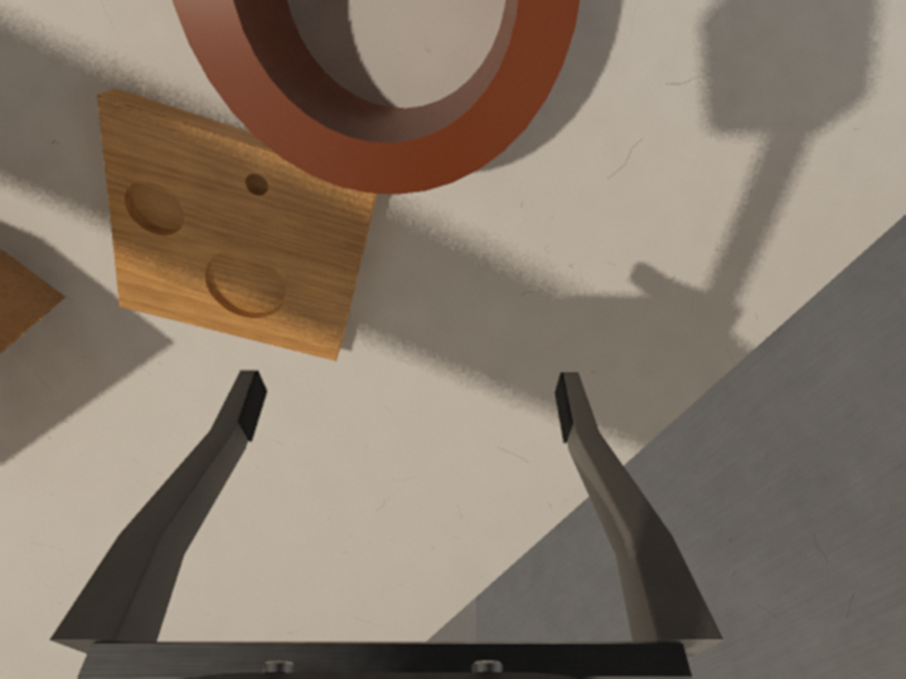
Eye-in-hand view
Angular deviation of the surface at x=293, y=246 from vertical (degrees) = 90°
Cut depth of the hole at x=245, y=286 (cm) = 0.5 centimeters
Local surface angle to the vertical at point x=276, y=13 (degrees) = 0°
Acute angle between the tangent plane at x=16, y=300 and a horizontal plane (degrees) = 90°
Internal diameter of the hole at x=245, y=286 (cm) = 3.6 centimeters
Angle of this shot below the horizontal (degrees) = 53°
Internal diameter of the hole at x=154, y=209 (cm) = 2.4 centimeters
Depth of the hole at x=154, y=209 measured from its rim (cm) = 0.6 centimeters
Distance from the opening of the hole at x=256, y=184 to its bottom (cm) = 0.6 centimeters
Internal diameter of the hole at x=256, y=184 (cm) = 0.9 centimeters
